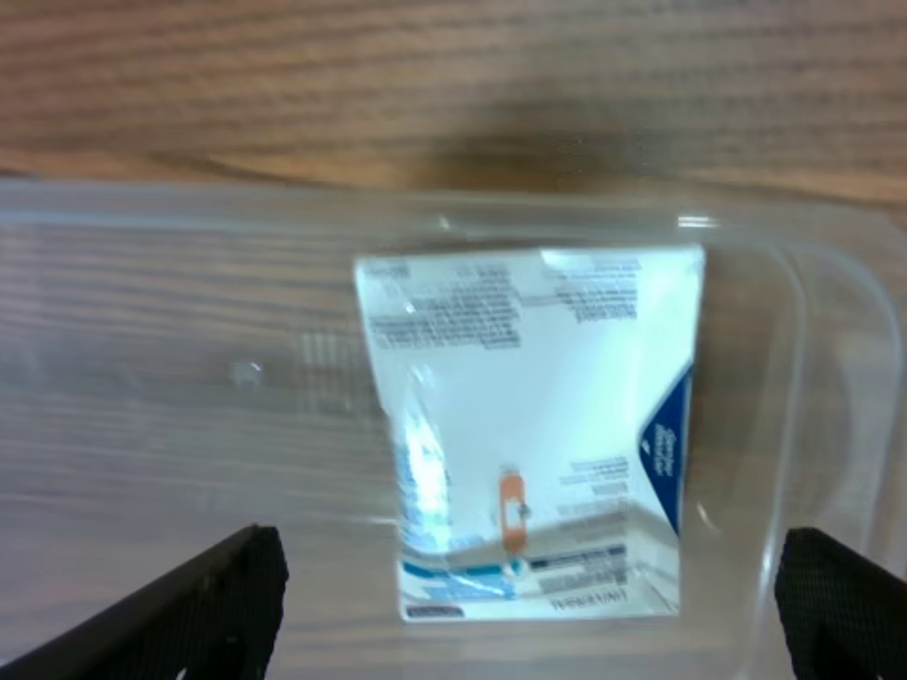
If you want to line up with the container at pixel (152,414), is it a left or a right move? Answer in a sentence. I'm going with left.
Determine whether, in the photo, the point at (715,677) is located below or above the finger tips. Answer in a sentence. The point at (715,677) appears below the finger tips in the photo.
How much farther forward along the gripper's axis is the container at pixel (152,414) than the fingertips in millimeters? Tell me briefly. About 111 mm along the axis.
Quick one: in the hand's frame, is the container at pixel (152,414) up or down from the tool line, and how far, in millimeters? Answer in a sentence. It's 43 mm down in the gripper's frame.
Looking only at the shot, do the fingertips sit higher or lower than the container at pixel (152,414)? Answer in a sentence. In the shot, the fingertips appear lower than the container at pixel (152,414).
